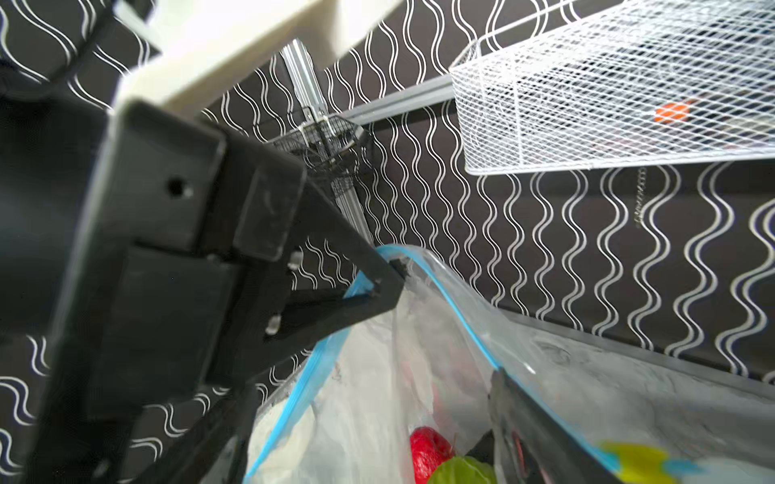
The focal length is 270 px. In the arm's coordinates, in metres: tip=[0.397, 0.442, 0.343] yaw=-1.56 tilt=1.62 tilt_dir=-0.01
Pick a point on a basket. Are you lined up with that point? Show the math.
Basket: pixel (647, 84)
Spot straight below the gripper: below the picture
Offset right in the picture ≈ 0.217 m
Offset up in the picture ≈ 0.146 m
Picture right, in the arm's axes = (cos(yaw), sin(yaw)) = (cos(-1.56), sin(-1.56)) = (0.011, -1.000)
Picture up, in the arm's axes = (-sin(yaw), cos(yaw)) = (1.000, 0.011)
Move = offset right · picture right + offset up · picture up = 0.217 · (0.011, -1.000) + 0.146 · (1.000, 0.011) = (0.148, -0.215) m
Target = tip + move = (0.397, 0.442) + (0.148, -0.215) = (0.545, 0.227) m
Length of the move = √(0.148² + (-0.215)²) = 0.261 m
Lined up (within 0.02 m)? 0.261 ≥ 0.02, so no
